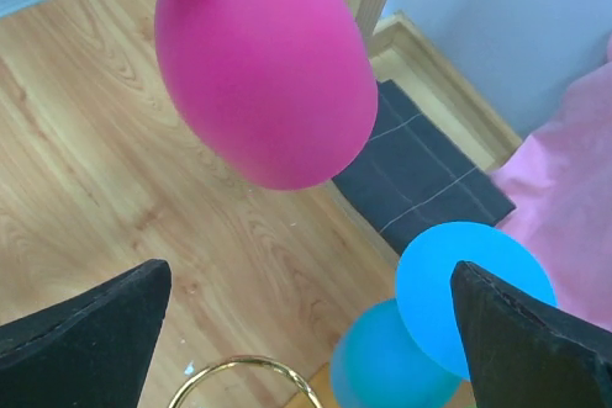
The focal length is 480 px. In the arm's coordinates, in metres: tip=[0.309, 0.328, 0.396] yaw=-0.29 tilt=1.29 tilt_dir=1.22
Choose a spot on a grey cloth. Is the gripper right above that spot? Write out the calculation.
Grey cloth: pixel (411, 183)
Going straight down, the gripper lands at: (244, 378)
Offset right in the picture: about 0.174 m
Offset up in the picture: about 0.215 m
Picture right, in the arm's axes = (cos(yaw), sin(yaw)) = (cos(-0.29), sin(-0.29)) = (0.958, -0.286)
Picture up, in the arm's axes = (-sin(yaw), cos(yaw)) = (0.286, 0.958)
Move = offset right * picture right + offset up * picture up = 0.174 * (0.958, -0.286) + 0.215 * (0.286, 0.958) = (0.228, 0.156) m
New position = tip + move = (0.309, 0.328) + (0.228, 0.156) = (0.537, 0.484) m
Distance to move = sqrt(0.228^2 + 0.156^2) = 0.276 m
Lined up (within 0.02 m)? 0.276 >= 0.02, so no
